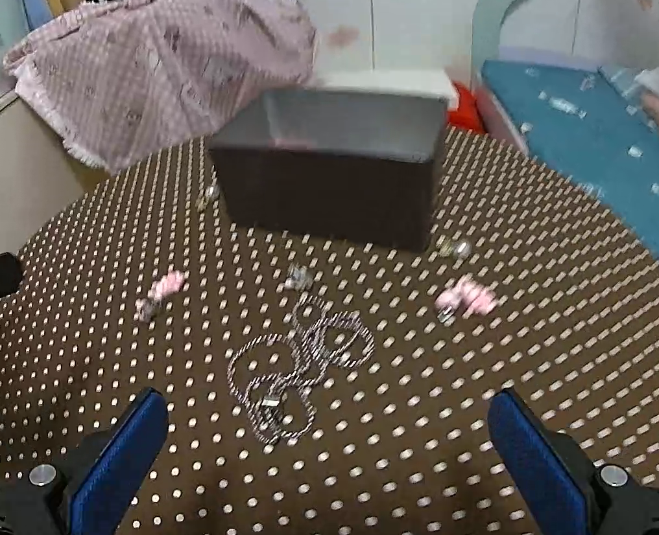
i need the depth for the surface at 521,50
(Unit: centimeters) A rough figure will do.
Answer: About 123 centimeters
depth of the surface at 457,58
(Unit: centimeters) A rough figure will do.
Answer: About 133 centimeters
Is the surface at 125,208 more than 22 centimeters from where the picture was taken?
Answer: Yep
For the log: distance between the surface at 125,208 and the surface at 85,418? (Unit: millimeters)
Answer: About 202 millimeters
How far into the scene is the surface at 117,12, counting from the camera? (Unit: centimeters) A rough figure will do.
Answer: About 71 centimeters
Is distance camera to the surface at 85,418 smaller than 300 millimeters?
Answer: Yep
